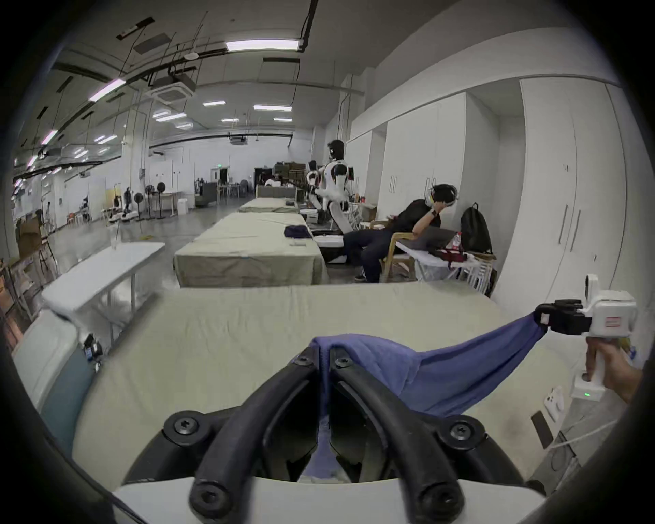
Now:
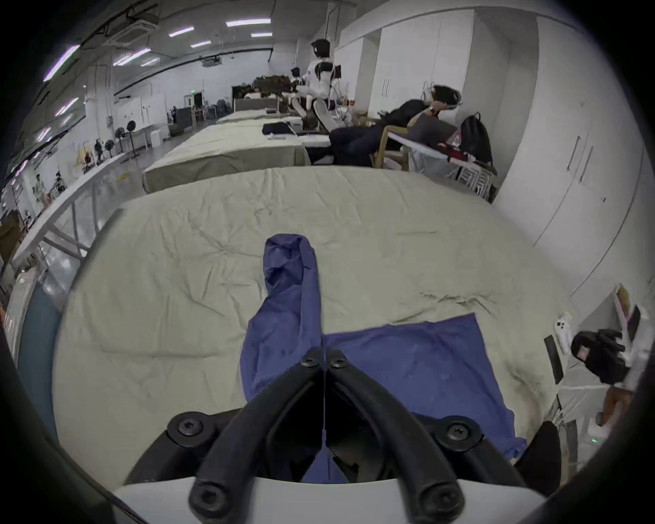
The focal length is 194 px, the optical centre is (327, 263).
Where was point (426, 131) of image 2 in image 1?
[429, 240]
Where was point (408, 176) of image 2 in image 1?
[414, 289]
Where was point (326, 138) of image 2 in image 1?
[340, 239]
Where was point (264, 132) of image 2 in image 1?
[286, 235]
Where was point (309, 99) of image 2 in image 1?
[326, 200]
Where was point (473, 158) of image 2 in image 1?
[472, 255]
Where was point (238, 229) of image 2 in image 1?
[274, 351]
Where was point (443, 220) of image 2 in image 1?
[440, 333]
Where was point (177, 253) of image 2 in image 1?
[223, 364]
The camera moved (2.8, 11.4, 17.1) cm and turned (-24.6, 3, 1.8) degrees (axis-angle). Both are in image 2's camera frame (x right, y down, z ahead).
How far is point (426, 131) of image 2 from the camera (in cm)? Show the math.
Same point in image 1: (429, 240)
Lens distortion: too large to triangulate
Depth by eye: about 86.9 cm
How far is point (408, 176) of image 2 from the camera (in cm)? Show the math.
Same point in image 1: (414, 289)
Lens distortion: too large to triangulate
Depth by eye: about 87.3 cm
